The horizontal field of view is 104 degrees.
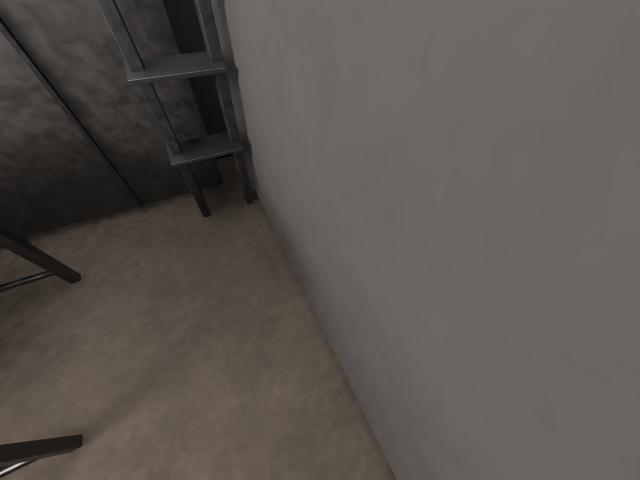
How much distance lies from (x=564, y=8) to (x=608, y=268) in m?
0.205

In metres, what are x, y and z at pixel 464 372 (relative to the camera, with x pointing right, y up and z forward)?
(0.246, -0.225, 0.428)

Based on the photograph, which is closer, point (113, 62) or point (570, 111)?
point (570, 111)

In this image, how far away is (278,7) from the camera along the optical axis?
581mm

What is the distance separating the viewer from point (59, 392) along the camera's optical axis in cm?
115.9

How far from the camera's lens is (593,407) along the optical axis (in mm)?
261

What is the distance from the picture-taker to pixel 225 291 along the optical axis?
148.0cm

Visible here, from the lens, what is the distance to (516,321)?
307mm

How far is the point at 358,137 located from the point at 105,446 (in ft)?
5.152

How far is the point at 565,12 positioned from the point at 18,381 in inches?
80.18

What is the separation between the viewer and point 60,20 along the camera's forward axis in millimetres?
951

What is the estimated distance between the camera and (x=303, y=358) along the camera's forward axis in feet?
4.312

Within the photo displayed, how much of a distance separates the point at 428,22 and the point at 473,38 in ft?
0.209

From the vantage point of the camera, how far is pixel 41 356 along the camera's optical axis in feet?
4.041

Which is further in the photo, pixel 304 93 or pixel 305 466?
pixel 305 466

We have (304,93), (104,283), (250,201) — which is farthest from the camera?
(250,201)

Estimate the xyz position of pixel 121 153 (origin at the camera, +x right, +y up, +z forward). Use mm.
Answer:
(-1105, 482, 1403)

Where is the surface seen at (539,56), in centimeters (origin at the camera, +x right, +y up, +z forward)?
(17.9, 15.0, 20.5)

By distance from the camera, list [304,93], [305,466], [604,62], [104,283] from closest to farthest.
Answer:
[604,62], [304,93], [305,466], [104,283]

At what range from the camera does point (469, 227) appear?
12.64 inches

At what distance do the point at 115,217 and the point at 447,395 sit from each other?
208.4 centimetres

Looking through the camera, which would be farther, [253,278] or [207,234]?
[207,234]

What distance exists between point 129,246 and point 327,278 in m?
1.382
